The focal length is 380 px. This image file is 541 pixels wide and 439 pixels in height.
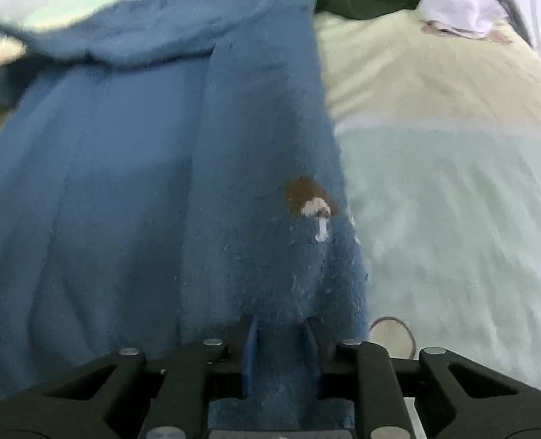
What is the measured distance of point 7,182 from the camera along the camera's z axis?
0.227 metres

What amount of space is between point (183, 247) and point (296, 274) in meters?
0.061

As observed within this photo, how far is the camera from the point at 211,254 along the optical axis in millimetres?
178

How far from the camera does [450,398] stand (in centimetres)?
6.3

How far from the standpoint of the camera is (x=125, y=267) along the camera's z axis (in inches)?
7.18

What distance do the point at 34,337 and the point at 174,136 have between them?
0.495 feet

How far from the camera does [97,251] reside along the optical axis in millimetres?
190

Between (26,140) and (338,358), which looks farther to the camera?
(26,140)

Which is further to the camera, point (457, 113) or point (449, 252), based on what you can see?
point (457, 113)

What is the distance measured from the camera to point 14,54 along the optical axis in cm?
40.4

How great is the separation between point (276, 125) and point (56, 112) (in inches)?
7.41

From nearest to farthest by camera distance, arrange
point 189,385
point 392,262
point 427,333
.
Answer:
point 189,385
point 427,333
point 392,262

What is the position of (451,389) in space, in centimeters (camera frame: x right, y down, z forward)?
(3.7, 3.5, 6.7)

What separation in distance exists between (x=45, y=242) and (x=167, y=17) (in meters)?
0.307

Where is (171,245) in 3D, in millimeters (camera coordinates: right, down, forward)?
(-51, 13, 192)

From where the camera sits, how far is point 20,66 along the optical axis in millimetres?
317

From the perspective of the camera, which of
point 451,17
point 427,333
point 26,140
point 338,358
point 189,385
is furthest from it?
point 451,17

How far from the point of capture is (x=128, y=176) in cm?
22.2

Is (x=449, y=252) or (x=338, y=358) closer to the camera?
(x=338, y=358)

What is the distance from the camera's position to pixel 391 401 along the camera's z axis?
6.6 cm

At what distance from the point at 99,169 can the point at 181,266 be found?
100 millimetres

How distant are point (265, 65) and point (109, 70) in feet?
0.490

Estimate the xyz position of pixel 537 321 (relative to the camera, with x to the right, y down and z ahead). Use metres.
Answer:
(0.142, 0.054, 0.162)
